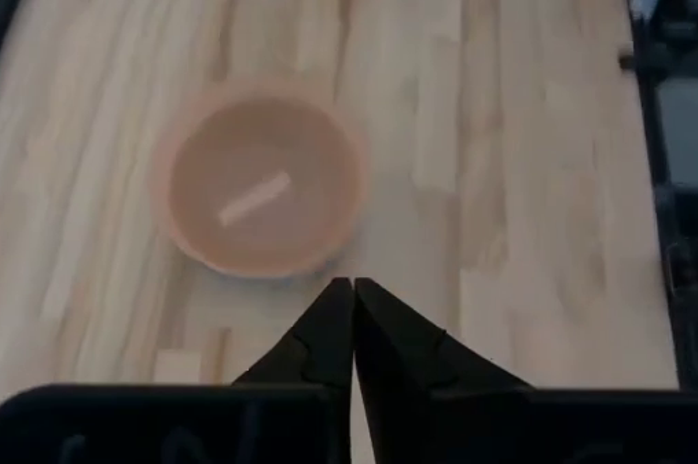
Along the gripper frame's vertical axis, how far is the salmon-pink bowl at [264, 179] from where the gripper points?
Down 49 mm
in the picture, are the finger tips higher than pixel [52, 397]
Yes
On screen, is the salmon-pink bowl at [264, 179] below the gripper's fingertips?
No
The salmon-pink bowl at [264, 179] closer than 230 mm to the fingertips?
No
